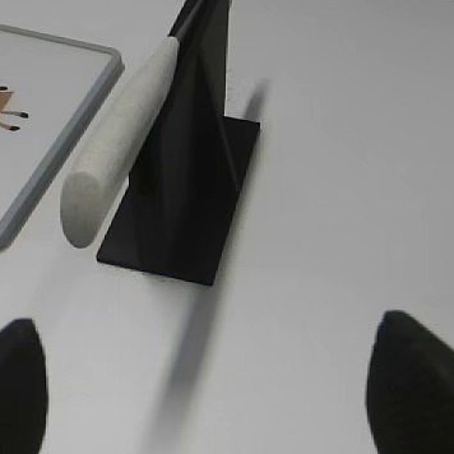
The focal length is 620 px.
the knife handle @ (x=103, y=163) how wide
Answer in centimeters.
About 2.2 cm.
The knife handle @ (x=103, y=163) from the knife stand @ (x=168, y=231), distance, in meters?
About 0.126 m.
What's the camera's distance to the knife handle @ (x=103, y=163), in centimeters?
About 26.1 cm.
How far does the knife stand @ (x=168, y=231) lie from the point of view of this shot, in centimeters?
About 38.3 cm.
